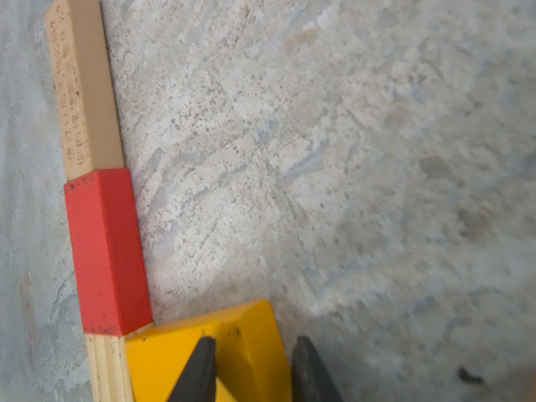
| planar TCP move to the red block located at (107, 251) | Left: 0.059 metres, up: 0.001 metres |
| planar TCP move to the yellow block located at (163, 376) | Left: 0.032 metres, down: 0.021 metres |
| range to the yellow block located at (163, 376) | 0.112 metres |
